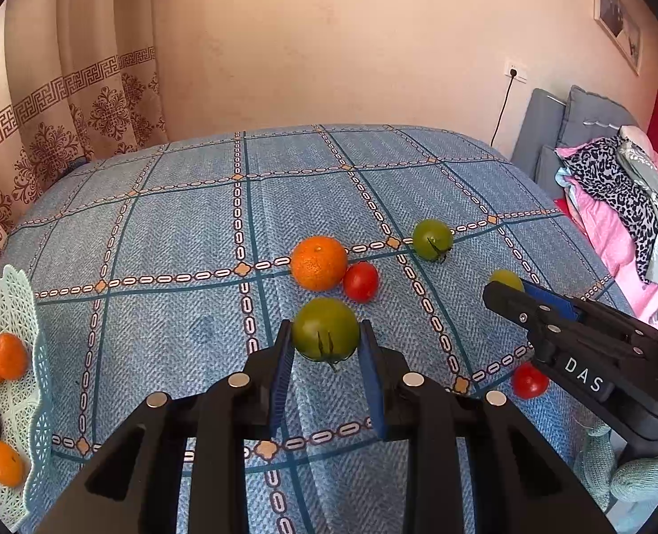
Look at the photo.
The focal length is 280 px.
Pixel (x=151, y=328) closer than the bedspread at pixel (x=170, y=244)? Answer in JSON.
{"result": true}

Guess how far pixel (x=134, y=295) is from the lens. Answer in mm. No need to be exact. Answer in JSON.
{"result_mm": 169}

Determine whether pixel (x=266, y=401) is located at a distance greater than 50 millimetres from the camera. Answer in JSON.
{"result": true}

Need depth of pixel (x=410, y=316) from the camera. Answer in mm. No need to be exact. Answer in JSON.
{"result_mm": 186}

How far back from the lens is pixel (x=543, y=182), in mm? No need to be exact. Answer in JSON.
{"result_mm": 1046}

